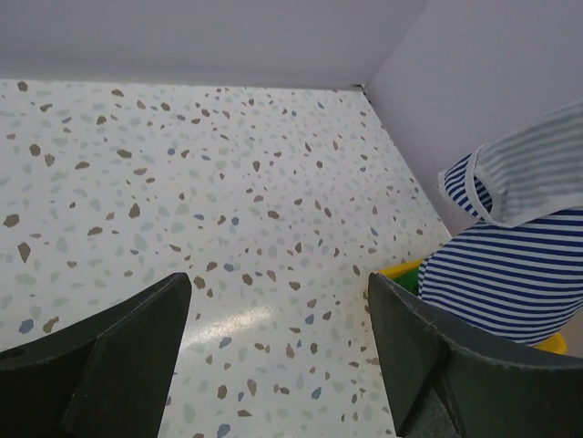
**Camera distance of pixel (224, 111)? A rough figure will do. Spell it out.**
Sixty-eight centimetres.

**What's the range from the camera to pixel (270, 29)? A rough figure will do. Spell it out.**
Sixty-eight centimetres.

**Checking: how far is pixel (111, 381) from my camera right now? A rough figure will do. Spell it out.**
Eight centimetres.

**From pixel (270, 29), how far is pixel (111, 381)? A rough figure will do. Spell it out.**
Seventy-two centimetres.

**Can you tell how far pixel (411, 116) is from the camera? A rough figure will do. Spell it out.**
Eighty-eight centimetres.

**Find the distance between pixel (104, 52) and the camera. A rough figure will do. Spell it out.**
Fifty-eight centimetres.

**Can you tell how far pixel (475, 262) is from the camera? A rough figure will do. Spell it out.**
Forty-four centimetres.

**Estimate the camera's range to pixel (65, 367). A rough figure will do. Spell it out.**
Seven centimetres.

